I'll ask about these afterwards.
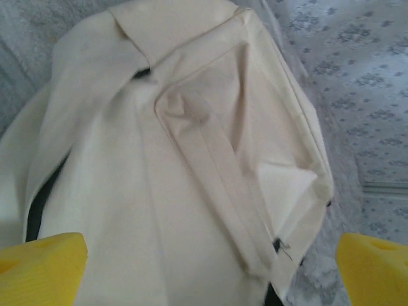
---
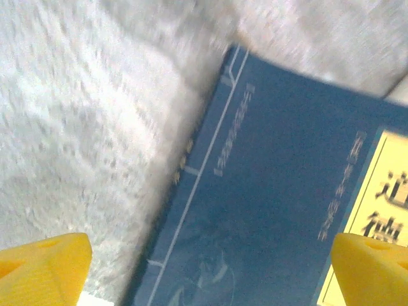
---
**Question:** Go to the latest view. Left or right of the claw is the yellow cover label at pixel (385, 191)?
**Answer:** right

